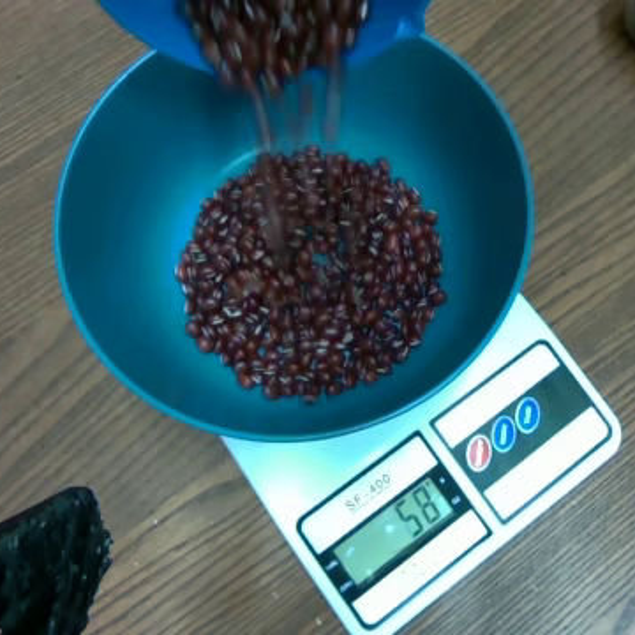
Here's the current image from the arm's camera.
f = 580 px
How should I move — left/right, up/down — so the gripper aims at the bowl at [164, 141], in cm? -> 9.1 left, 3.4 up
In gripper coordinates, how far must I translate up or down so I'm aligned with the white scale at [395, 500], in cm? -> 11.0 down
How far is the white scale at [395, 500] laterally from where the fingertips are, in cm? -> 0.5 right
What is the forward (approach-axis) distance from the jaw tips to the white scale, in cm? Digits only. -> 12.0
